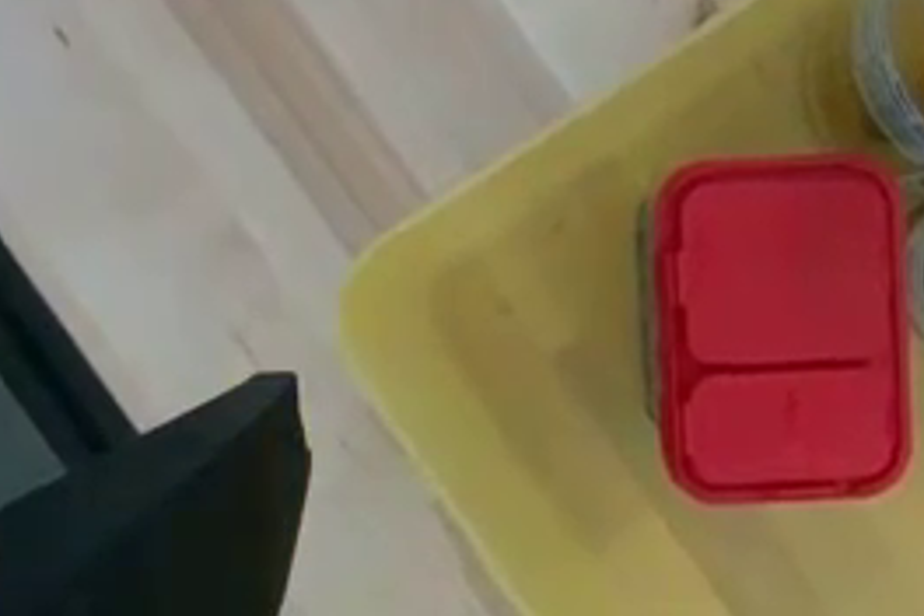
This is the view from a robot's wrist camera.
### How far away does the red box sit from the point where this was shot? I need it in mm. Answer in JSON.
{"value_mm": 215}

### Does a 75 mm opening suffice to grasp the red box across its width? Answer in JSON.
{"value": true}

### distance camera the yellow tray
I need it in mm. Answer in JSON.
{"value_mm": 296}

